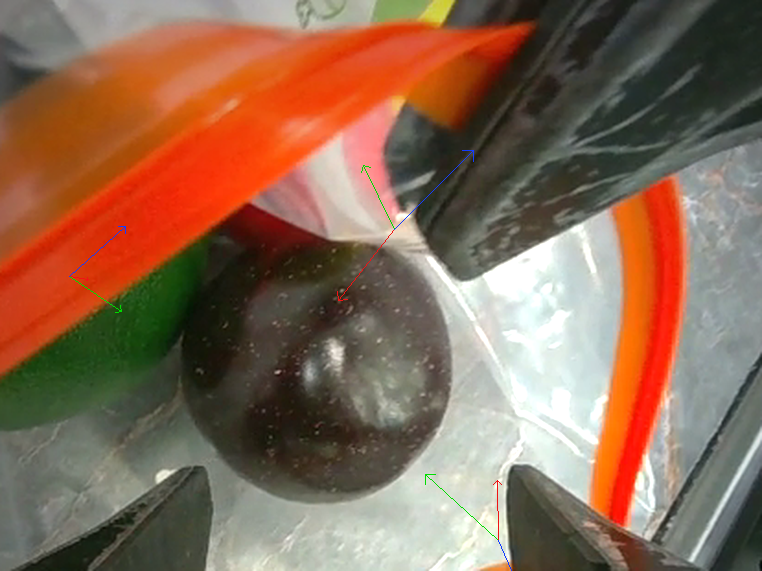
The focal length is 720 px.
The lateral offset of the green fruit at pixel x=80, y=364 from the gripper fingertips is 2in to the left.
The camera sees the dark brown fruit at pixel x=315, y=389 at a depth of 6in.
